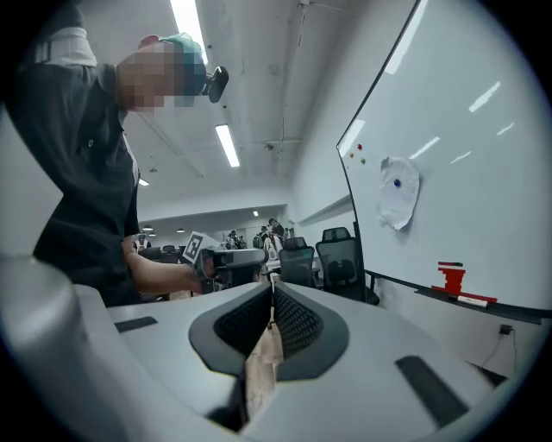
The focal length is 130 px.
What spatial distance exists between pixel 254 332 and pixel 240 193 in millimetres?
3928

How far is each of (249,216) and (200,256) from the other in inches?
168.80

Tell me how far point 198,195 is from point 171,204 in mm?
975

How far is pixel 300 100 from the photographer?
1678mm

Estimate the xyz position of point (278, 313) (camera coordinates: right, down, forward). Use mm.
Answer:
(1, 77, 94)

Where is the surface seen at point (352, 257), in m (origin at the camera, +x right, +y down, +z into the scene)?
(0.839, 0.420, 1.310)

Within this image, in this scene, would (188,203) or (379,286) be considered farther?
(188,203)

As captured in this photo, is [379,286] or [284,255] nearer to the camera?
[379,286]

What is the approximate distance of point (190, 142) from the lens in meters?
2.133

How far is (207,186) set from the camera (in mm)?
3606

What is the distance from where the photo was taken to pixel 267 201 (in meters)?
3.869

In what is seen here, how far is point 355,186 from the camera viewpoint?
740 millimetres

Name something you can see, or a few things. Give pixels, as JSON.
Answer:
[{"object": "sheet", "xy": [400, 192]}]

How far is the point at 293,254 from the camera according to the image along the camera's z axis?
175.3 centimetres

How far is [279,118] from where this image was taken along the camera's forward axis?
2027 millimetres

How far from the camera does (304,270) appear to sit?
1639 millimetres

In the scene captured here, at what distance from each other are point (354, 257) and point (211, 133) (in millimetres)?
3071

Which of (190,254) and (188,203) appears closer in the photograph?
(190,254)
